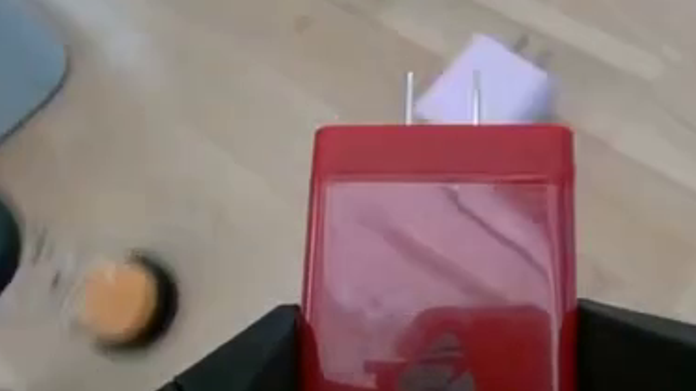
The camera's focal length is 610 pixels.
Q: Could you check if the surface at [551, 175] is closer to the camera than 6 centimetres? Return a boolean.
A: False
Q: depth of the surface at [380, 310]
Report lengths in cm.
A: Approx. 9.1 centimetres.
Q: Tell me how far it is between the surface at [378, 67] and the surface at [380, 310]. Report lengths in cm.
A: Approx. 20.9 centimetres.
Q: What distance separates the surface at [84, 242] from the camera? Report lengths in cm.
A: Approx. 29.8 centimetres.
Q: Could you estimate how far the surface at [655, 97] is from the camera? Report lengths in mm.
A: Approx. 244 millimetres.
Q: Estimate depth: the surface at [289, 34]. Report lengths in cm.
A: Approx. 30.7 centimetres.
